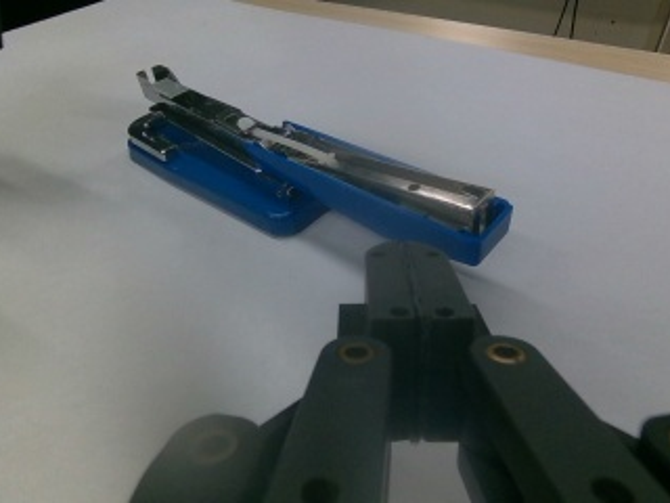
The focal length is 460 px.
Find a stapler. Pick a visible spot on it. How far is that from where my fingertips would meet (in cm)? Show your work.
Where the fingertips would meet: pixel (397, 277), depth ≈ 11.2 cm
Stapler: pixel (277, 172), depth ≈ 19.3 cm
Forward = object depth − fingertip depth = 19.3 − 11.2 = 8.1 cm
Right of the fingertips ≈ -4.4 cm
Down from the fingertips ≈ -3.9 cm
Straight-line distance = √(forward² + right² + down²) = √(8.1² + (-4.4)² + (-3.9)²) = 10.0 cm
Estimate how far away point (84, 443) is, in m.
0.138
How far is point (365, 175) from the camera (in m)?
0.168
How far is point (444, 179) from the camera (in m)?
0.154
